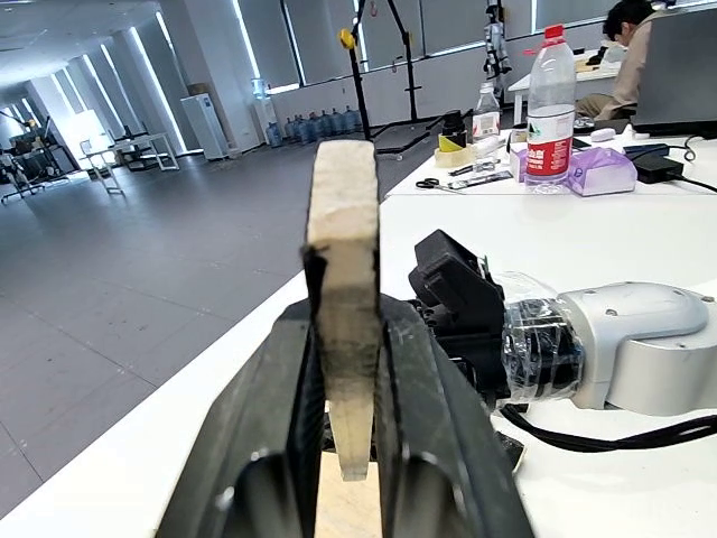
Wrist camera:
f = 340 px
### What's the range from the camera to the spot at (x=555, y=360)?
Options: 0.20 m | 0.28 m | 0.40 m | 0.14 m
0.20 m

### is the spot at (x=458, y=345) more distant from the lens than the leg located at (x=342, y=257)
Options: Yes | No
Yes

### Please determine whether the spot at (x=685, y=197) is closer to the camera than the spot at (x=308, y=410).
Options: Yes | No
No

